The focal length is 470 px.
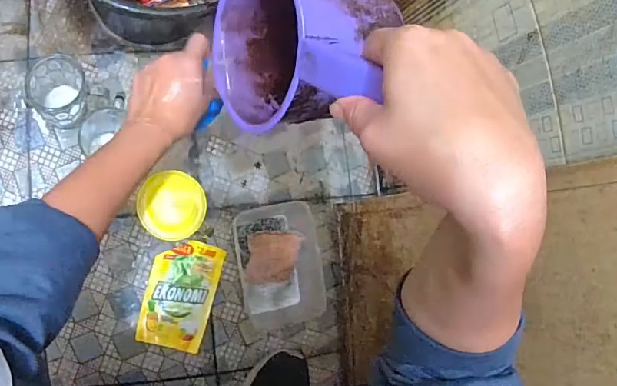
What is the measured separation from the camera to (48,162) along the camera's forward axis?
1.977ft

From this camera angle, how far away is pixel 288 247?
68.2 centimetres

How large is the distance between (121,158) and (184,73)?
0.108 metres

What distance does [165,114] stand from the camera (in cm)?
41.0

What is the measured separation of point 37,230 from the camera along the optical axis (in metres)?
0.278

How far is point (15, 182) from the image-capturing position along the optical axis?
1.910 feet

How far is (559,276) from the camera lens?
345 millimetres

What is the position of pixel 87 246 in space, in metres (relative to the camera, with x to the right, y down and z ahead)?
(-0.156, 0.040, 0.311)

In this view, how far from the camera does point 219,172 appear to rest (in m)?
0.705

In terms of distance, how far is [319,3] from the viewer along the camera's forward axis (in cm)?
30.4

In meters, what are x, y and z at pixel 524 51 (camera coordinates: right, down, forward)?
(0.254, -0.153, 0.482)

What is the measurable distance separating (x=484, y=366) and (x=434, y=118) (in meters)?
0.181

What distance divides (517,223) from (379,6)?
226mm

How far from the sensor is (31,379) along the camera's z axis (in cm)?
24.6

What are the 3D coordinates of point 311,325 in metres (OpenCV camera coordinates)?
(0.011, 0.213, 0.747)
